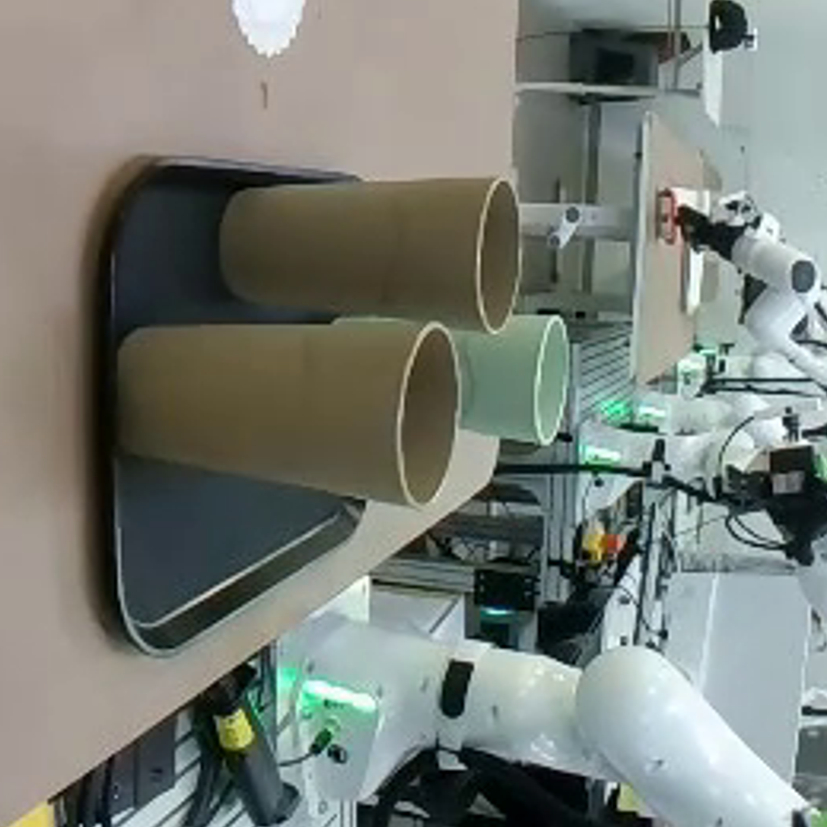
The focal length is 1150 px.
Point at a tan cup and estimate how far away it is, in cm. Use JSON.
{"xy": [354, 249], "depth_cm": 60.0}
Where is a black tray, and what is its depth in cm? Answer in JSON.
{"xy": [198, 545], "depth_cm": 64.3}
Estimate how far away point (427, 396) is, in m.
0.564
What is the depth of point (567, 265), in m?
3.599
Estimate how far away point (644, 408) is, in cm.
304.3
